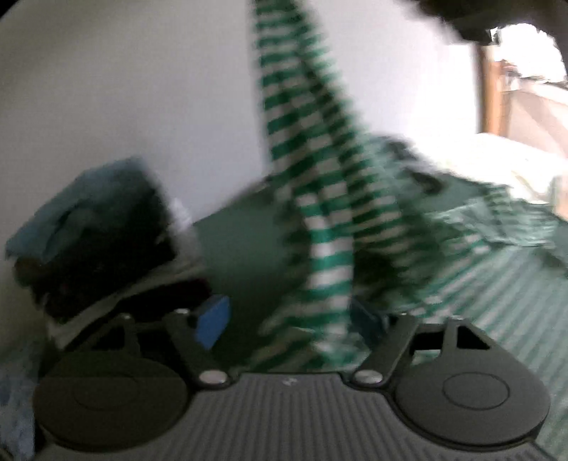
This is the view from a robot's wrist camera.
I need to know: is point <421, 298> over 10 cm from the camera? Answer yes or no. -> Yes
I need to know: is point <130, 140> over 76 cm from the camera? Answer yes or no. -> No
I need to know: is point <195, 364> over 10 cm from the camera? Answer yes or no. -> No
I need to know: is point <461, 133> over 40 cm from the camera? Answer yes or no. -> Yes
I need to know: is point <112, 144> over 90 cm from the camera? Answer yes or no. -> No
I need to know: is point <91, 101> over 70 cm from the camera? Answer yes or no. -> No
